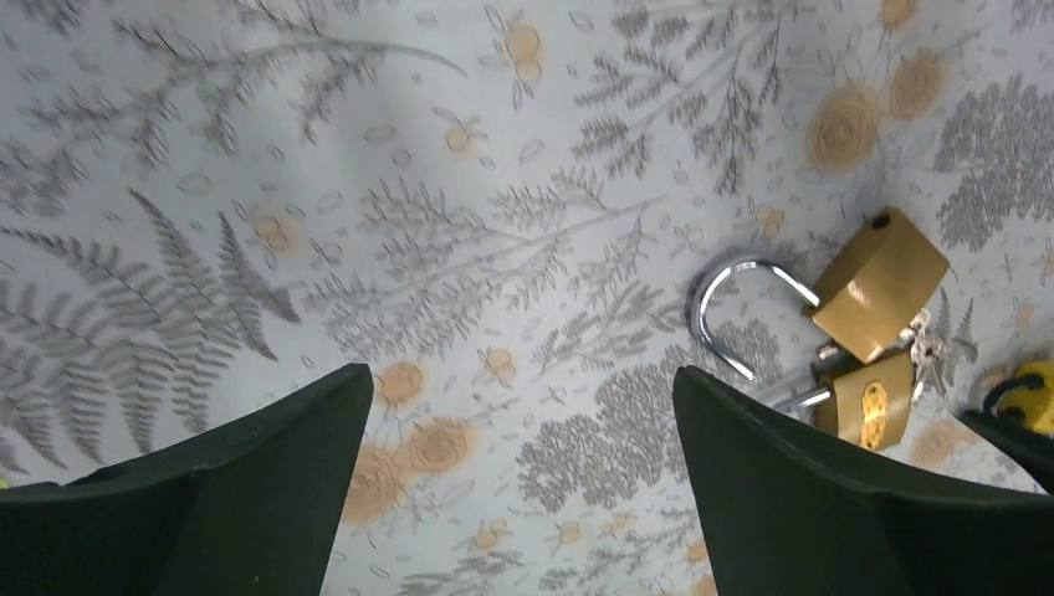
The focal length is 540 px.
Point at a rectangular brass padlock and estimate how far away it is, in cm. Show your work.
Location: (880, 279)
Endpoints: (832, 337), (921, 232)
Apparent span = √((921 − 832)² + (337 − 232)²) = 138 px
Real span ≈ 6.5 cm
Distance = focal length × real span / apparent span = 540 × 6.5 / 138 = 25.4 cm
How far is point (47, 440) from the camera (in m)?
0.205
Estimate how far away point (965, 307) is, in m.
0.312
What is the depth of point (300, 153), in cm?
19.1
